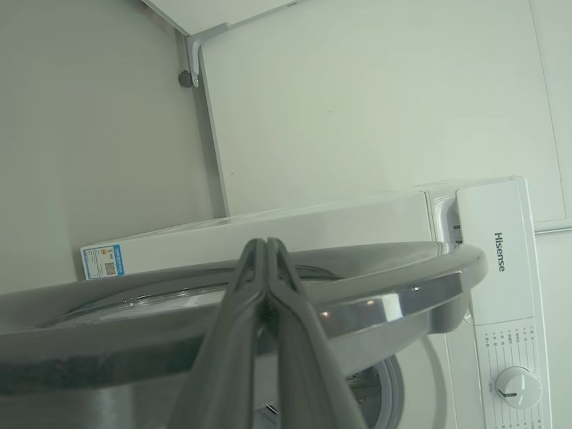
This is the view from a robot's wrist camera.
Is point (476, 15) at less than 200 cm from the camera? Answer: Yep.
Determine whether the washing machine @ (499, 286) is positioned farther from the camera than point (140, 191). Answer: Nope.
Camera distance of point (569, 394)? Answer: 93 cm.
